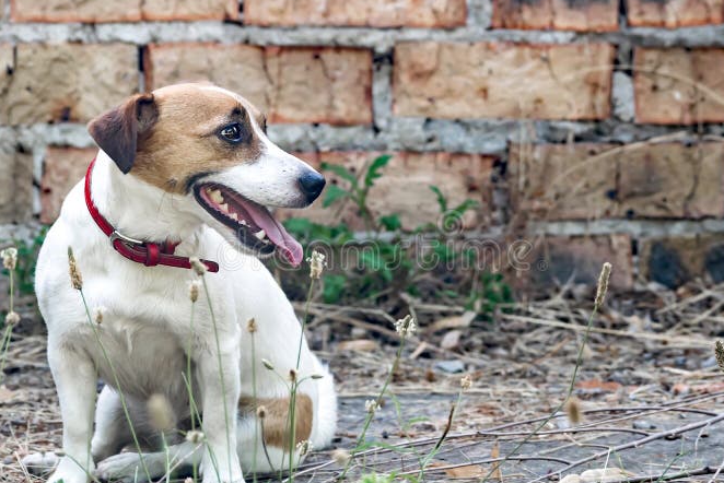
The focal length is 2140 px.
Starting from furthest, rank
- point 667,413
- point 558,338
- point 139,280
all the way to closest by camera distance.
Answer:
point 558,338
point 667,413
point 139,280

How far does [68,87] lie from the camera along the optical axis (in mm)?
6035

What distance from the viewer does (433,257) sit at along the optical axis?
6233 millimetres

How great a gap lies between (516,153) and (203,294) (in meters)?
2.42

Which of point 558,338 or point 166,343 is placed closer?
point 166,343

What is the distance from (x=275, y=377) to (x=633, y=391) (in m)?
1.00

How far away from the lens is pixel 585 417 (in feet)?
15.2

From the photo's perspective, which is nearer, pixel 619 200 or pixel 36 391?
pixel 36 391

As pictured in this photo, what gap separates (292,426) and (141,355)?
1.18 metres

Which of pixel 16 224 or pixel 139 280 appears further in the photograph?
pixel 16 224

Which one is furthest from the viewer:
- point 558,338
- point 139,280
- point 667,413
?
point 558,338

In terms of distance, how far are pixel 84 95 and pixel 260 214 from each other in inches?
80.6

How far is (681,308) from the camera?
619cm

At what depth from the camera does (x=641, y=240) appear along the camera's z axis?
6.34m

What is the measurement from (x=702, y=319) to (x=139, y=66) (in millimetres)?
1739

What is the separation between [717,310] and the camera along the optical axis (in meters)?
6.17

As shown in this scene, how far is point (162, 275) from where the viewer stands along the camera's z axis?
3.92m

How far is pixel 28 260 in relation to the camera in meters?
5.79

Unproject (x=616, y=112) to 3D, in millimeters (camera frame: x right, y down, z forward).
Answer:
(742, -378, 6251)

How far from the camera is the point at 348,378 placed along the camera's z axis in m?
5.50

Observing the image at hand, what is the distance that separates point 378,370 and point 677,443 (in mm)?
1452

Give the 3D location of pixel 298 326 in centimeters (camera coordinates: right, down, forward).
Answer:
(-14, 19, 469)

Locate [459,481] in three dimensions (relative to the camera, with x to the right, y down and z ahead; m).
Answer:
(0.17, 0.43, 3.81)
